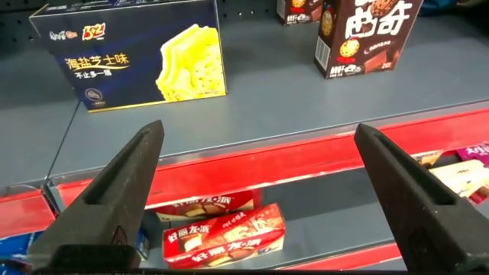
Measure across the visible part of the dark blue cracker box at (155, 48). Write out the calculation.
True size ≈ 15.7 cm
Opposite edges: (55, 59), (220, 41)
Apparent size = sqrt((220 - 55)^2 + (59 - 41)^2) = 166 px
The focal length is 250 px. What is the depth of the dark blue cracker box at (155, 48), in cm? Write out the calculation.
Depth = focal length * true size / apparent size = 250 * 15.7 / 166 = 23.6 cm
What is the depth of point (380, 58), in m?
0.29
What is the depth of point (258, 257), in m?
0.56
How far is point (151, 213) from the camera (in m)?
0.63
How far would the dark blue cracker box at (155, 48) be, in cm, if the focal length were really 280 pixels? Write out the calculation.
Depth = focal length * true size / apparent size = 280 * 15.7 / 166 = 26.5 cm
